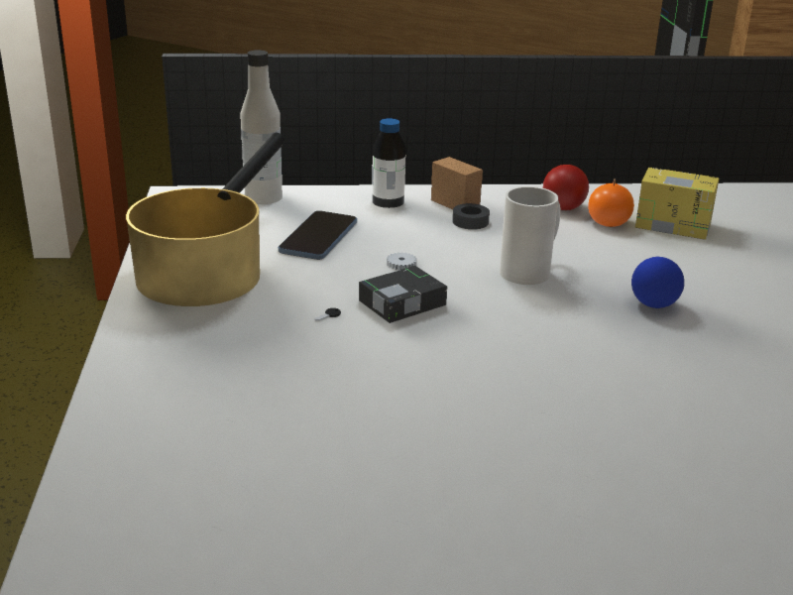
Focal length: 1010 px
**In this photo, does point (570, 294) lie less than 3 m from the point the shot was taken from? True or false?**
true

**Of the pot at (205, 258) and the bottle at (389, 166), which lies nearer to the camera?**
the pot

**which is deeper the phone at (317, 235) or point (239, 351)**
the phone at (317, 235)

**How far back from the lens is point (593, 217)?**
1.53 m

